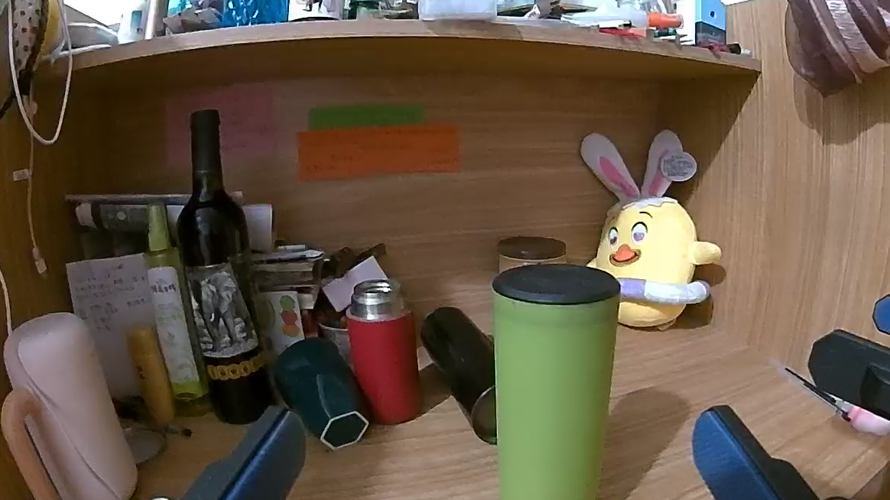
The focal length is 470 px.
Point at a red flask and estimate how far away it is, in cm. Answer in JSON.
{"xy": [384, 353], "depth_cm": 39.1}
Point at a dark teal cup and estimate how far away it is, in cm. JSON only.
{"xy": [325, 403], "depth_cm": 36.2}
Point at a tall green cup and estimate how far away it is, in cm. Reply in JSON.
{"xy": [552, 407], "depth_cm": 22.7}
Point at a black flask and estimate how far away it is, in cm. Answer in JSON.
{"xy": [462, 372], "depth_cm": 41.2}
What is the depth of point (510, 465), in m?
0.249
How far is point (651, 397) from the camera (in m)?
0.457
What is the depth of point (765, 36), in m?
0.446
